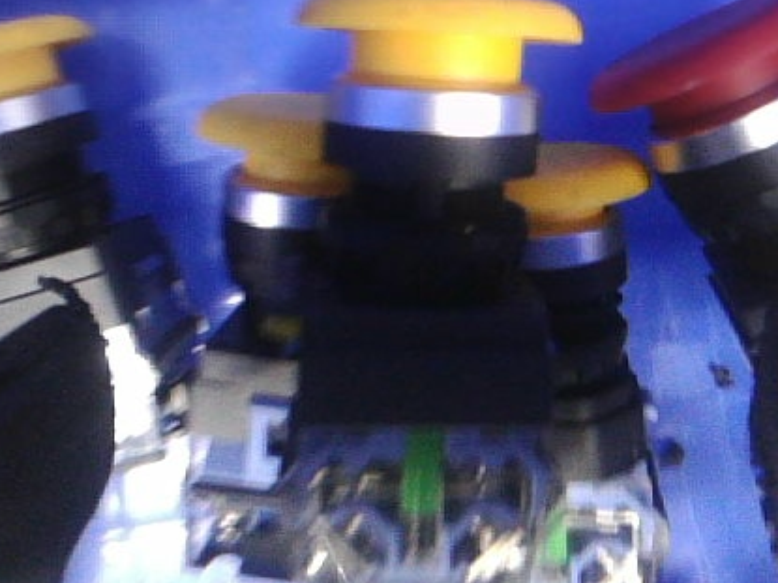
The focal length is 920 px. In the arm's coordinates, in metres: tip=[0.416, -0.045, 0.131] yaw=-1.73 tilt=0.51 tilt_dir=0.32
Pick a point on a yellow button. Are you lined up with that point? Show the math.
Yellow button: pixel (276, 128)
Where the gripper would land: (418, 419)
Offset right in the image ≈ -0.026 m
Offset up in the image ≈ 0.038 m
Image right, in the arm's axes = (cos(yaw), sin(yaw)) = (cos(-1.73), sin(-1.73)) = (-0.159, -0.987)
Image up, in the arm's axes = (-sin(yaw), cos(yaw)) = (0.987, -0.159)
Move = offset right * image right + offset up * image up = -0.026 * (-0.159, -0.987) + 0.038 * (0.987, -0.159) = (0.042, 0.020) m
Goal = tip + move = (0.416, -0.045) + (0.042, 0.020) = (0.458, -0.025) m
Length of the move = sqrt(0.042^2 + 0.020^2) = 0.047 m
Lined up (within 0.02 m)? 0.047 >= 0.02, so no
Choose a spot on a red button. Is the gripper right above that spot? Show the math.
Red button: pixel (709, 72)
Where the gripper would land: (418, 419)
Offset right in the image ≈ 0.036 m
Offset up in the image ≈ 0.047 m
Image right, in the arm's axes = (cos(yaw), sin(yaw)) = (cos(-1.73), sin(-1.73)) = (-0.159, -0.987)
Image up, in the arm's axes = (-sin(yaw), cos(yaw)) = (0.987, -0.159)
Move = offset right * image right + offset up * image up = 0.036 * (-0.159, -0.987) + 0.047 * (0.987, -0.159) = (0.041, -0.043) m
Goal = tip + move = (0.416, -0.045) + (0.041, -0.043) = (0.457, -0.088) m
Length of the move = sqrt(0.041^2 + (-0.043)^2) = 0.059 m
Lined up (within 0.02 m)? 0.059 >= 0.02, so no
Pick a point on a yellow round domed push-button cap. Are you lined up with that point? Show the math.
Yellow round domed push-button cap: pixel (417, 36)
Where the gripper would land: (418, 419)
Offset right in the image ≈ 0.000 m
Offset up in the image ≈ 0.047 m
Image right, in the arm's axes = (cos(yaw), sin(yaw)) = (cos(-1.73), sin(-1.73)) = (-0.159, -0.987)
Image up, in the arm's axes = (-sin(yaw), cos(yaw)) = (0.987, -0.159)
Move = offset right * image right + offset up * image up = 0.000 * (-0.159, -0.987) + 0.047 * (0.987, -0.159) = (0.046, -0.007) m
Goal = tip + move = (0.416, -0.045) + (0.046, -0.007) = (0.462, -0.052) m
Length of the move = sqrt(0.046^2 + (-0.007)^2) = 0.047 m
Lined up (within 0.02 m)? 0.047 >= 0.02, so no
